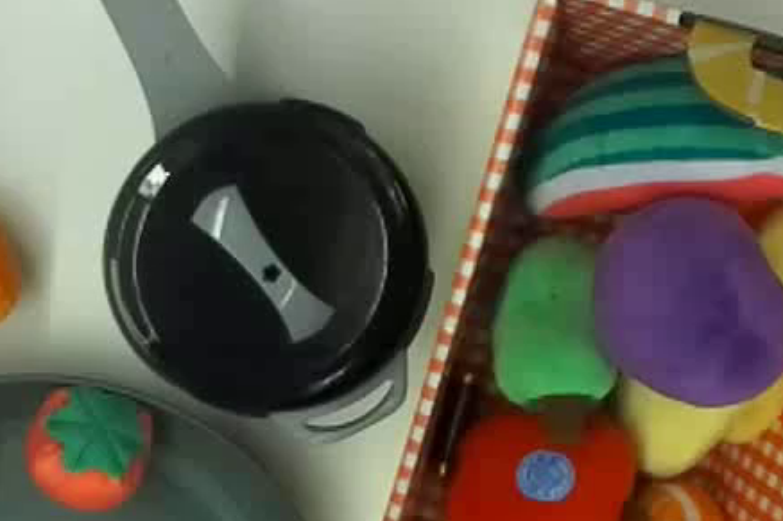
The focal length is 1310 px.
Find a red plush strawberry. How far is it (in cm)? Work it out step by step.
Location: (90, 427)
Endpoints: (67, 506), (106, 391)
Size in pixels = sqrt((106 - 67)**2 + (506 - 391)**2) = 121 px
Physical size ~ 4.9 cm
Depth = focal length * physical size / size in pixels = 1310 * 4.9 / 121 = 53.0 cm
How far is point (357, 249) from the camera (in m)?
0.476
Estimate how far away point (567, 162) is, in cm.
49.3
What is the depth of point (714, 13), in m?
0.545
